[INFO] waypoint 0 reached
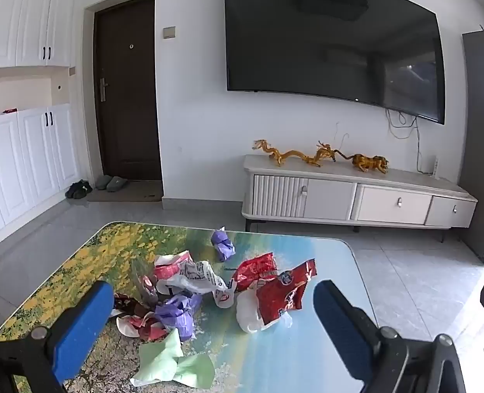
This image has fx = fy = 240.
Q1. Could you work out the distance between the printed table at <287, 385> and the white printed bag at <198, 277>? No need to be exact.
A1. 0.2 metres.

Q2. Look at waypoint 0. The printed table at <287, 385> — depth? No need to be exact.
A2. 0.2 metres.

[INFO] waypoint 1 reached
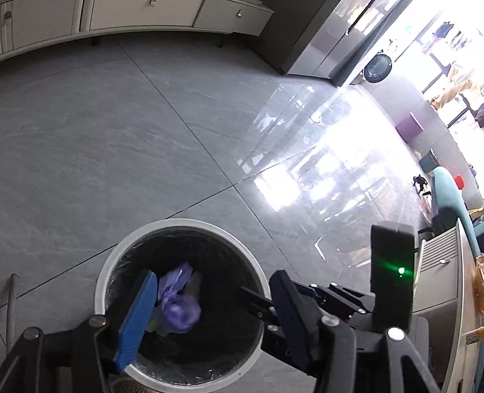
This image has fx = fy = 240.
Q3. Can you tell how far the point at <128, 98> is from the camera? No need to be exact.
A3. 0.8 metres.

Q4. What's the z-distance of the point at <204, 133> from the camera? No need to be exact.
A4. 0.8 metres.

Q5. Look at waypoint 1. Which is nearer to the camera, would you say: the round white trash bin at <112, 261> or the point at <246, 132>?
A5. The round white trash bin at <112, 261>.

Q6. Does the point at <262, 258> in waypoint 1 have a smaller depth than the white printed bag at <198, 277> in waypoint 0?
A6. No.

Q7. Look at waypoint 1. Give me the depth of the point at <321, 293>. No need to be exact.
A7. 0.2 metres.

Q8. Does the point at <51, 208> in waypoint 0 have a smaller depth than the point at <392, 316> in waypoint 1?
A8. No.

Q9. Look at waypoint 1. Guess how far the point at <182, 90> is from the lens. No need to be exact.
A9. 0.9 metres.

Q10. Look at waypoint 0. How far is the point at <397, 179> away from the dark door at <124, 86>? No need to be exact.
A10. 2.4 metres.

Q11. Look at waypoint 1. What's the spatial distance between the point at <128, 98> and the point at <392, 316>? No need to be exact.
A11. 0.9 metres.

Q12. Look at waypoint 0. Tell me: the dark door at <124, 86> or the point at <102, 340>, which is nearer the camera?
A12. The point at <102, 340>.

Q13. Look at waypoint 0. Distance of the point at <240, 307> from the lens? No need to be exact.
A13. 0.3 metres.

